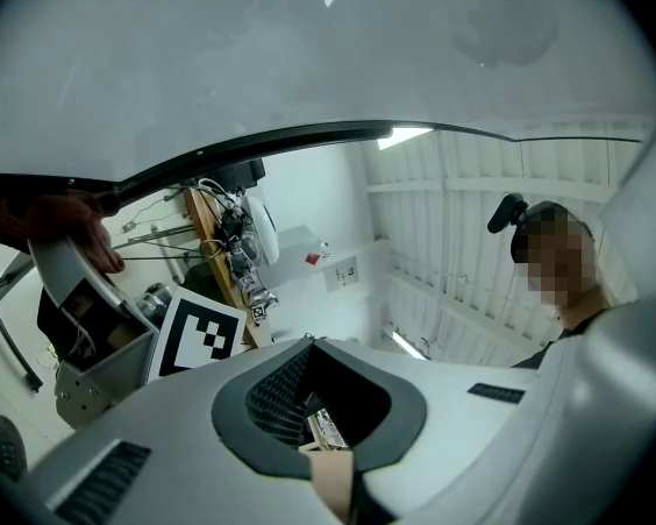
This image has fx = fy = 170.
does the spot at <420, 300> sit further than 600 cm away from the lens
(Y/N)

N

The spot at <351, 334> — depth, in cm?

From the lens, the spot at <351, 334> is about 356.6 cm away.

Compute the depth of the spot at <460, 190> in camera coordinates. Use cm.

In this image, the depth of the spot at <460, 190> is roughly 154.8 cm.

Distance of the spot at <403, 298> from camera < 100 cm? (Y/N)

N

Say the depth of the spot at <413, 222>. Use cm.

In this image, the depth of the spot at <413, 222> is roughly 238.5 cm.

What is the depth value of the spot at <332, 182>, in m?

The spot at <332, 182> has a depth from the camera of 2.552 m.

